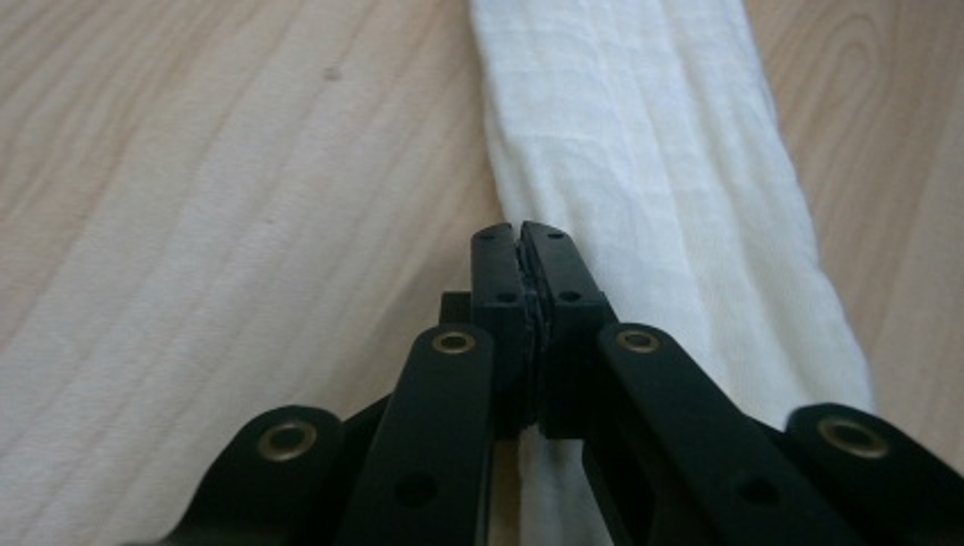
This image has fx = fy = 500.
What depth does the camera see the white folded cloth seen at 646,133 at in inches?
5.1 inches.
